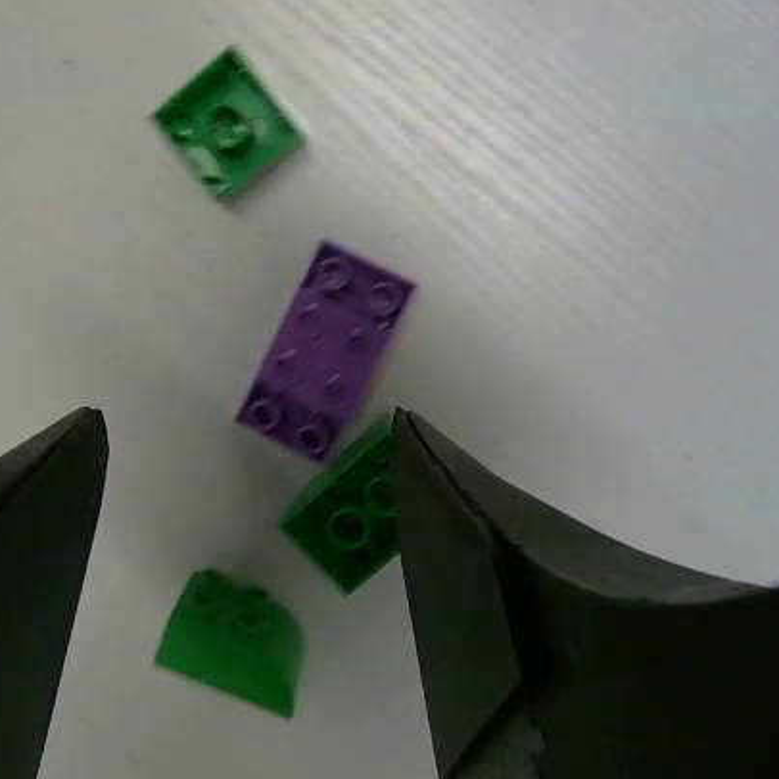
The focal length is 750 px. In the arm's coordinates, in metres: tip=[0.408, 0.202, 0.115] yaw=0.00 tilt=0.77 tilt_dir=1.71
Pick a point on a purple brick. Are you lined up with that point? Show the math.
Purple brick: at (306, 396)
Where the gripper would land, going straight down: (293, 367)
Error right in the picture ≈ 0.004 m
Error up in the picture ≈ -0.009 m
Picture right, in the arm's axes = (cos(yaw), sin(yaw)) = (cos(0.00), sin(0.00)) = (1.000, 0.000)
Picture up, in the arm's axes = (-sin(yaw), cos(yaw)) = (0.000, 1.000)
Move = error right × picture right + error up × picture up = 0.004 × (1.000, 0.000) + (-0.009) × (0.000, 1.000) = (0.004, -0.009) m
Target = tip + move = (0.408, 0.202) + (0.004, -0.009) = (0.412, 0.193) m
Distance to move = √(0.004² + (-0.009)²) = 0.010 m
Lined up (within 0.02 m)? 0.010 < 0.02, so yes
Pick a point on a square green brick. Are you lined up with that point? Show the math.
Square green brick: at (225, 123)
Where the gripper would land, going straight down: (293, 367)
Error right in the picture ≈ -0.020 m
Error up in the picture ≈ 0.072 m
Picture right, in the arm's axes = (cos(yaw), sin(yaw)) = (cos(0.00), sin(0.00)) = (1.000, 0.000)
Picture up, in the arm's axes = (-sin(yaw), cos(yaw)) = (0.000, 1.000)
Move = error right × picture right + error up × picture up = -0.020 × (1.000, 0.000) + 0.072 × (0.000, 1.000) = (-0.020, 0.072) m
Target = tip + move = (0.408, 0.202) + (-0.020, 0.072) = (0.388, 0.274) m
Distance to move = √((-0.020)² + 0.072²) = 0.075 m
Lined up (within 0.02 m)? 0.075 ≥ 0.02, so no
